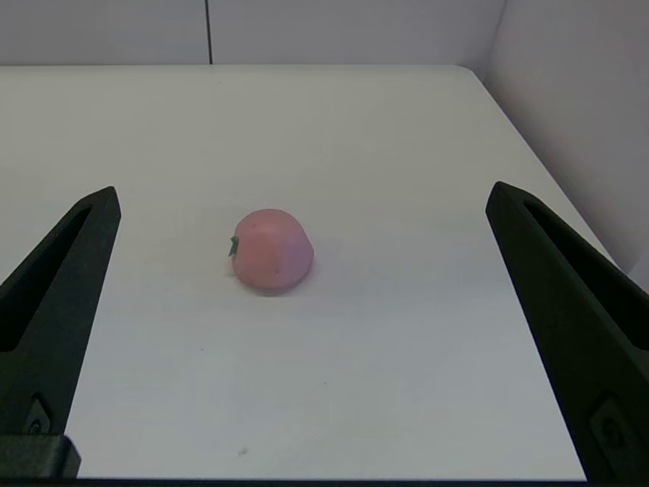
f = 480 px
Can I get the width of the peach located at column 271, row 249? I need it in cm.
About 6.1 cm across.
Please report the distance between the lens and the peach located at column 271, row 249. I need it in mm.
I'd estimate 339 mm.
